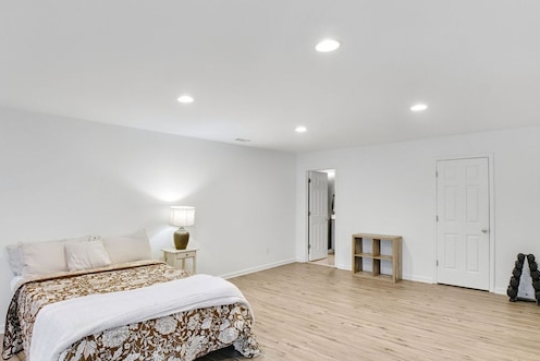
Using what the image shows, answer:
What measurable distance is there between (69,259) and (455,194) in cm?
548

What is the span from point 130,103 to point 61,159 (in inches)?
48.9

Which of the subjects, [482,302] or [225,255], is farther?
[225,255]

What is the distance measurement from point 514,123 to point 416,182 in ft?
5.00

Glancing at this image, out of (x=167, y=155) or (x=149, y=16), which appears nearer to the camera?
(x=149, y=16)

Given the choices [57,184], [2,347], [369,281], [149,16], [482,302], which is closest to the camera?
[149,16]

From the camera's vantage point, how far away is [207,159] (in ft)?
17.8

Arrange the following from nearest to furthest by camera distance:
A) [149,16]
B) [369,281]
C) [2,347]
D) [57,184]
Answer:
1. [149,16]
2. [2,347]
3. [57,184]
4. [369,281]

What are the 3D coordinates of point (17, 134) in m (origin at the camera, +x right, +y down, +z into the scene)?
(-2.76, -0.50, 3.38)

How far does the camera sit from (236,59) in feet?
7.69

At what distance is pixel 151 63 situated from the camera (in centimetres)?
237

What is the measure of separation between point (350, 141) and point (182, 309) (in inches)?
167

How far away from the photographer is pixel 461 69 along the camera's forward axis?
106 inches

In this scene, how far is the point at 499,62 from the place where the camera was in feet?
8.46

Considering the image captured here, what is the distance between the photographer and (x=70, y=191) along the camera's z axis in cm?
375

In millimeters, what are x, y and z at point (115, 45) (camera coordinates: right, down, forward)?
(-994, -863, 2072)

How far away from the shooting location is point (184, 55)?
224cm

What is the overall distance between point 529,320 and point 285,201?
4185 mm

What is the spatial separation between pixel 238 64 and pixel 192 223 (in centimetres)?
279

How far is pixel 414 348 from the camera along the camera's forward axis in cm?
311

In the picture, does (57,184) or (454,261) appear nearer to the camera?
(57,184)

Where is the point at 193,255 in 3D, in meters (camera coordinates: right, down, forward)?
(-1.12, 1.09, 4.61)

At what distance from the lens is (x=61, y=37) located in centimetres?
195
